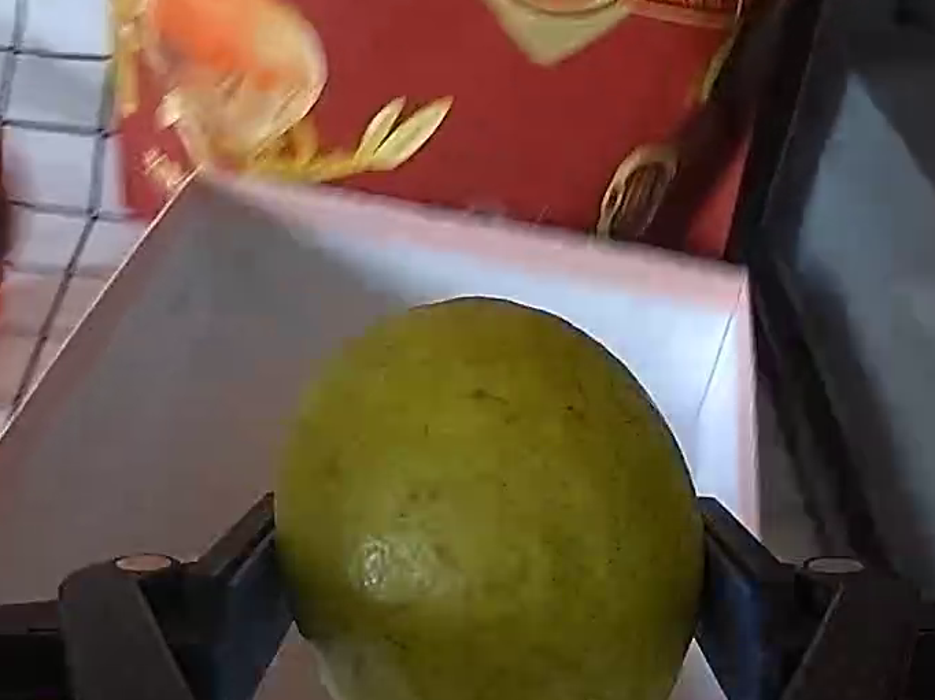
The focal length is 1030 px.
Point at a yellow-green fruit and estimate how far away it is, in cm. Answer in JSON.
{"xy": [486, 497], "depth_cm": 10.6}
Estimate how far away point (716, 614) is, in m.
0.111
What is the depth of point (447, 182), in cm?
34.9
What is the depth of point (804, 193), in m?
0.382
